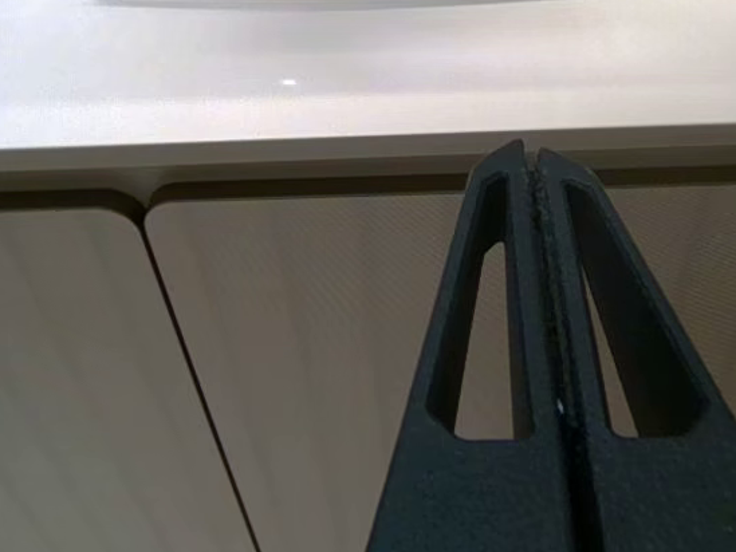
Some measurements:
the surface at (386, 15) distance from lens: 19.5 inches
direct distance the surface at (208, 237)–the surface at (386, 15): 6.4 inches
measured depth of the surface at (95, 202): 18.0 inches
the surface at (208, 237) range from camera: 18.5 inches
